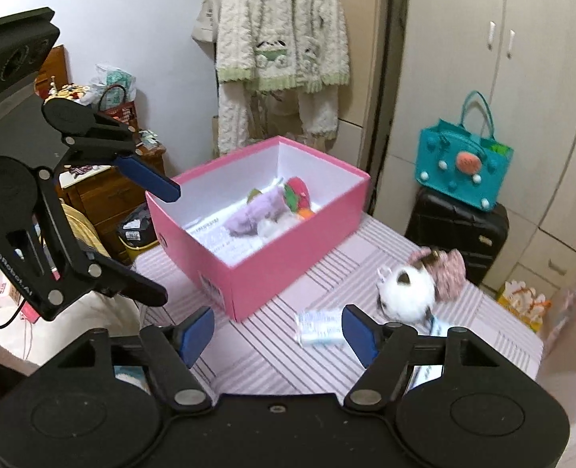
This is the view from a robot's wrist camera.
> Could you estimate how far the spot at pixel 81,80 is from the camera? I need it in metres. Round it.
0.97
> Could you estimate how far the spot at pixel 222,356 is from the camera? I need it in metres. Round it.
0.33
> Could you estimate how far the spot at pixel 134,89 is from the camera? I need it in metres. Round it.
1.12
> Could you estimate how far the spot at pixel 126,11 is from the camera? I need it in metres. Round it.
0.92
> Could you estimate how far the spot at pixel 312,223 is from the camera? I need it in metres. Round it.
0.38
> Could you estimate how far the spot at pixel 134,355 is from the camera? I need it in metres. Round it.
0.08
